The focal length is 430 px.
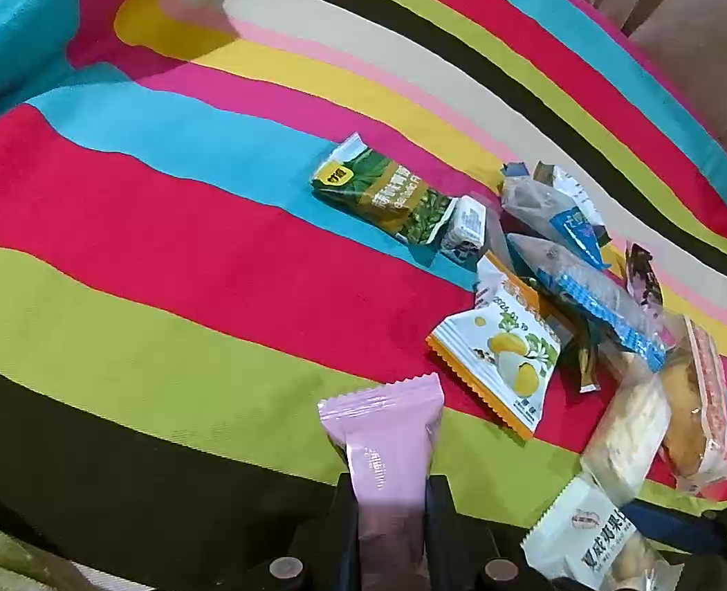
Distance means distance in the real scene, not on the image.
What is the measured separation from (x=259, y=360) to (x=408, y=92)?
0.778 ft

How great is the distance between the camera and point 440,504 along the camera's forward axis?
96 millimetres

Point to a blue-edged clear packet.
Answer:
(591, 293)

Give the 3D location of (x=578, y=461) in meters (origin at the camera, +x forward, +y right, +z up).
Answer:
(0.177, 0.105, -0.077)

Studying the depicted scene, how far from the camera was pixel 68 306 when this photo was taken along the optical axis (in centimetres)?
12.4

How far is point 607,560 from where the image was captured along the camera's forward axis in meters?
0.13

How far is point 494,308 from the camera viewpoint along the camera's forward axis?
16.6cm

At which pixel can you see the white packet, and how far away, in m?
(598, 542), 0.136 m

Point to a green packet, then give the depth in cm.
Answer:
(384, 193), 19.9 cm

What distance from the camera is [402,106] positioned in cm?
28.0

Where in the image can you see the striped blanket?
(121, 245)

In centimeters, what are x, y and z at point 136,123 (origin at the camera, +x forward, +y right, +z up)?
(18.5, -11.5, 9.3)

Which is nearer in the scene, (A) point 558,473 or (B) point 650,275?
(A) point 558,473

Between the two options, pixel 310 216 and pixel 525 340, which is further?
pixel 310 216

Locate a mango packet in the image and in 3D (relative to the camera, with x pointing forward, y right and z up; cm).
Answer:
(498,356), at (16.4, 5.4, -2.3)

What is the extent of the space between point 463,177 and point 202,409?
8.57 inches

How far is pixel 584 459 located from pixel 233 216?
19.3 centimetres

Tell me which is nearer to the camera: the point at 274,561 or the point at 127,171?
the point at 274,561

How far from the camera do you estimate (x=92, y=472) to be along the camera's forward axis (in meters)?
0.10

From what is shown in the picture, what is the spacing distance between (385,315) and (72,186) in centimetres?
14.9

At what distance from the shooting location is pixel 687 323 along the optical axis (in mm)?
217

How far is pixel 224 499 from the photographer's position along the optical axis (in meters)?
0.11

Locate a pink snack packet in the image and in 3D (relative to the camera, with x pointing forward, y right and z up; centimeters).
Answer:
(384,432), at (12.1, 0.6, -4.0)
